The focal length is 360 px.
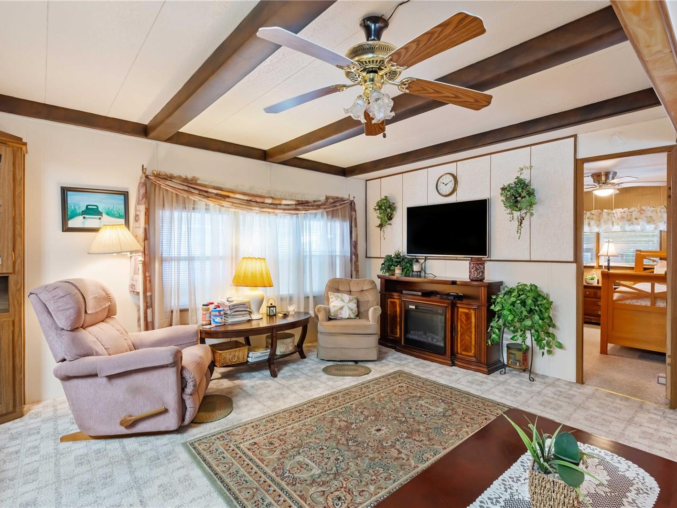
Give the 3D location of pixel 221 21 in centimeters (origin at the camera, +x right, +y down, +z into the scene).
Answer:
(-64, -128, 198)

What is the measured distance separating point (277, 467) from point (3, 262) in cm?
253

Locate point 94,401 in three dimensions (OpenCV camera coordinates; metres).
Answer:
(-1.63, 0.99, 2.42)

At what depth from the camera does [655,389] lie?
337 cm

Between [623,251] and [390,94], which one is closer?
[390,94]

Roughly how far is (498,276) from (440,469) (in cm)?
306

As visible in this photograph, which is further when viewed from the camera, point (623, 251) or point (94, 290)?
point (623, 251)

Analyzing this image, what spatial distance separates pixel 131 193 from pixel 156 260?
2.32ft

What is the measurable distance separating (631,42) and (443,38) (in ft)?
2.61

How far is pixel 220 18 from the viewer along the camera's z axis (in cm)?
196

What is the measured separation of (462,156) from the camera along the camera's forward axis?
14.4 feet

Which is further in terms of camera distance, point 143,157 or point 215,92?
point 143,157

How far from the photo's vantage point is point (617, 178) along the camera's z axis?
5.61 meters

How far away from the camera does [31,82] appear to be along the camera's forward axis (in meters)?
2.72

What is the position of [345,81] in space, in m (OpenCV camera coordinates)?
(0.05, -1.29, 2.67)

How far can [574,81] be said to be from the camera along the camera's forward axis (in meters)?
2.57

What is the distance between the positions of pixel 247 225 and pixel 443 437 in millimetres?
3107

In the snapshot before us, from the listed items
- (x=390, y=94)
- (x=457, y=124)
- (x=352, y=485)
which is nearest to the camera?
(x=352, y=485)

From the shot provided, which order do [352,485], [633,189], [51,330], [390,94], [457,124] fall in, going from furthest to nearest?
1. [633,189]
2. [457,124]
3. [390,94]
4. [51,330]
5. [352,485]

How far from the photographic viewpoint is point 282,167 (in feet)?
15.6

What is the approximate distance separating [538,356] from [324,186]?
3466 millimetres

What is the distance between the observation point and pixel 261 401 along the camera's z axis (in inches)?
122

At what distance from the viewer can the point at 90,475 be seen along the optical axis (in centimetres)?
209
